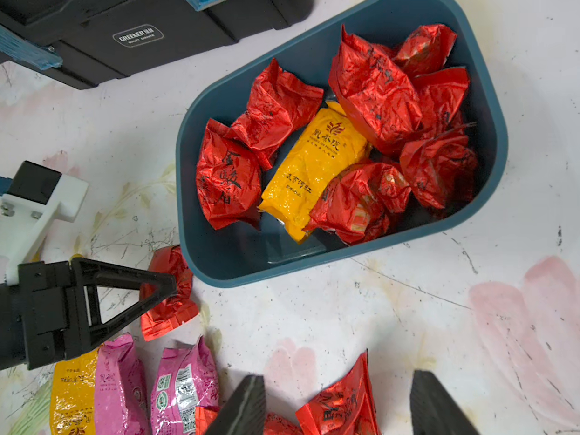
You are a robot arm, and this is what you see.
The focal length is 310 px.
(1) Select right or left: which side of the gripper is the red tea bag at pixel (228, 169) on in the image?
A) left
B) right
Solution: A)
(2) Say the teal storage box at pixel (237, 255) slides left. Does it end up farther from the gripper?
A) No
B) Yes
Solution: B)
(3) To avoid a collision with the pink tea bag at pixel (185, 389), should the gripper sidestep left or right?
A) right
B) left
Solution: A)
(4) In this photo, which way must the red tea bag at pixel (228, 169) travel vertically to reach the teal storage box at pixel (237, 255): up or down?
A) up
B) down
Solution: B)
